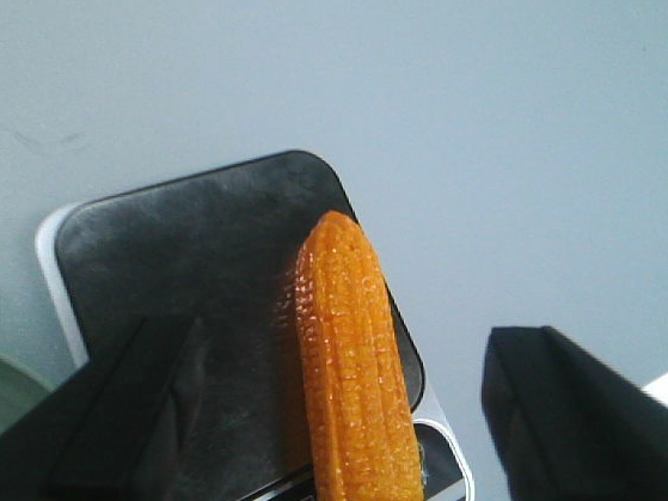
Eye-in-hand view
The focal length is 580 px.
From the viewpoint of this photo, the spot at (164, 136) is 319 mm away.
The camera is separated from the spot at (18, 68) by 309 mm.
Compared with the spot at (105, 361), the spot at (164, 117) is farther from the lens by 229 mm.
